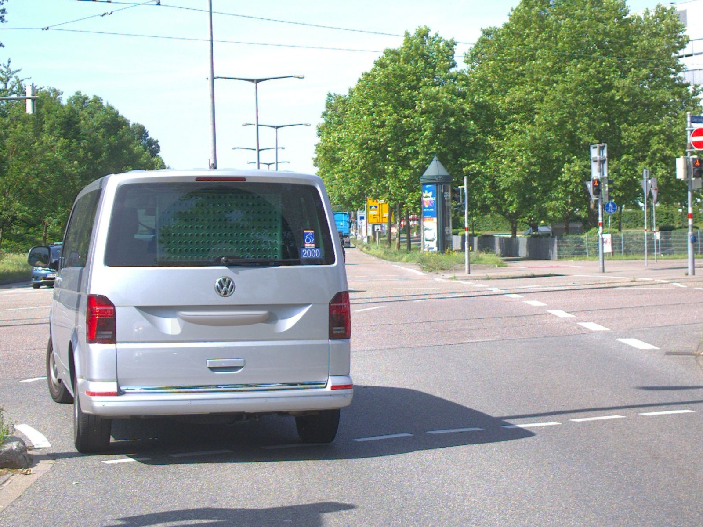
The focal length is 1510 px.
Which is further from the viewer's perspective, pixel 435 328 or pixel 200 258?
pixel 435 328

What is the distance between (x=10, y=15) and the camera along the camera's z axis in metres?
60.2

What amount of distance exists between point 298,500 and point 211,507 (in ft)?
1.87

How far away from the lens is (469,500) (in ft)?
28.5

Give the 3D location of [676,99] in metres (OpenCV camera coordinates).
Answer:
(17.12, -8.63, 79.63)

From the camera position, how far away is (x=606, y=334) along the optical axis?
69.8 ft

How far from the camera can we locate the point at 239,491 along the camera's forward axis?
8953 mm

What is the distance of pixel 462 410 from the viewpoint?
12856 millimetres

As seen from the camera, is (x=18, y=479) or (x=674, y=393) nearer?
(x=18, y=479)

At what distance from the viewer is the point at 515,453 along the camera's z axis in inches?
417

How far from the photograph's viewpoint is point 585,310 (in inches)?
1026

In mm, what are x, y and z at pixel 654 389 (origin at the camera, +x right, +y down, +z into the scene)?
(2891, 1196, 14427)

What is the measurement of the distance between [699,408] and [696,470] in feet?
11.2

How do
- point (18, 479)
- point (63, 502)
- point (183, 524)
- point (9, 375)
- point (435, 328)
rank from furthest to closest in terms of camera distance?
point (435, 328)
point (9, 375)
point (18, 479)
point (63, 502)
point (183, 524)

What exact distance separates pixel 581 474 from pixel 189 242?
2.91 meters

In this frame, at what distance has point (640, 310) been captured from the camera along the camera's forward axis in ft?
84.6

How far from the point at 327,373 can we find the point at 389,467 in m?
0.78

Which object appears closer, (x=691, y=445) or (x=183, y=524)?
(x=183, y=524)

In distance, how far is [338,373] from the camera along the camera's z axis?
9.74 meters

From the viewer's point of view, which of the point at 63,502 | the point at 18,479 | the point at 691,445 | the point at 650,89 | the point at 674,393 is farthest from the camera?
the point at 650,89

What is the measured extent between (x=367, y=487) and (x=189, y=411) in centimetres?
121

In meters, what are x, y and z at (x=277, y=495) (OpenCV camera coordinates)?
(-0.43, 1.34, 8.78)

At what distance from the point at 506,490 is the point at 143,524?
225 centimetres
